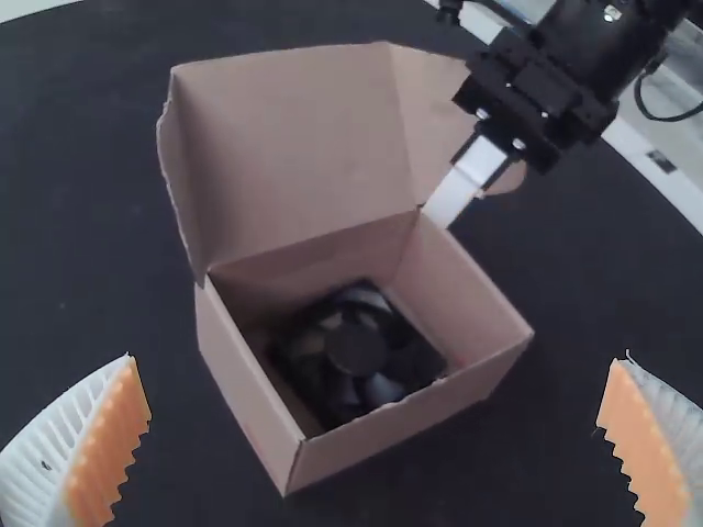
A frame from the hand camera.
- Which is at less depth: pixel x=95, y=115 or the fan at x=354, y=354? Answer in JSON.
- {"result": "fan at x=354, y=354"}
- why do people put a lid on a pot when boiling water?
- it traps the heat so the water boils faster.
- Given pixel x=539, y=97 and pixel x=253, y=203, return the one farther from the camera. Answer in JSON.
- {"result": "pixel x=253, y=203"}
- How far is the fan at x=354, y=354 located from pixel x=194, y=201? Report lengths in millimeters. Answer in JSON.
- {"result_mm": 142}
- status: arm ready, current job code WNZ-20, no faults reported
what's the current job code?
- WNZ-20
- Report the depth value at pixel x=174, y=45. Report lengths in millimeters. Answer in JSON.
- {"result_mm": 694}
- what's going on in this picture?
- a small cardboard box with a black cooling fan inside sits on a dark surface, with a robot arm touching its side and gripper fingers at the bottom edges.
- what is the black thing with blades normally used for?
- it's used to move air and keep electronics cool.
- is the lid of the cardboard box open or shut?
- it's open
